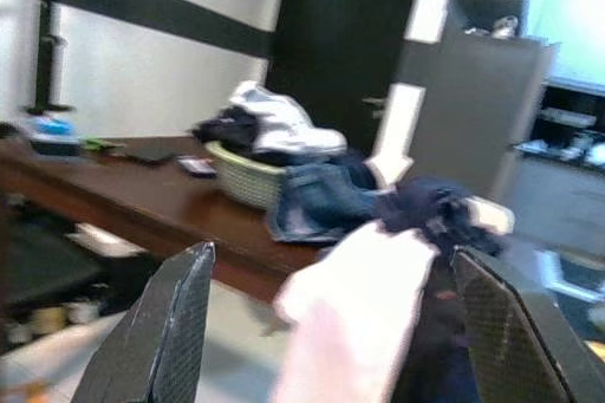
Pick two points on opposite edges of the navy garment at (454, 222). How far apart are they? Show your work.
Actual span ≈ 17.4 cm
Endpoints: (390, 192), (501, 245)
Span in pixels = sqrt((501 - 390)^2 + (245 - 192)^2) = 123 px
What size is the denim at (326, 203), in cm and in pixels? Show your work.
Actual span ≈ 15.6 cm
Endpoints: (277, 201), (375, 205)
Span in pixels = sqrt((375 - 277)^2 + (205 - 201)^2) = 98 px
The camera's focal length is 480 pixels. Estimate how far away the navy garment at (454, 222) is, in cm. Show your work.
Depth = focal length * actual span / span in pixels = 480 * 17.4 / 123 = 67.9 cm
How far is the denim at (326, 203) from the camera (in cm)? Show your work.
Depth = focal length * actual span / span in pixels = 480 * 15.6 / 98 = 76.4 cm
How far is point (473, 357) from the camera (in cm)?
9.9
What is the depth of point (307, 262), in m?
0.680
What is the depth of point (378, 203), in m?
0.737
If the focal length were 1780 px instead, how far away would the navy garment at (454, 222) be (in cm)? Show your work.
Depth = focal length * actual span / span in pixels = 1780 * 17.4 / 123 = 251.8 cm
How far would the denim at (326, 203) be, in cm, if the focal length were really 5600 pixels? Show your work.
Depth = focal length * actual span / span in pixels = 5600 * 15.6 / 98 = 891.4 cm
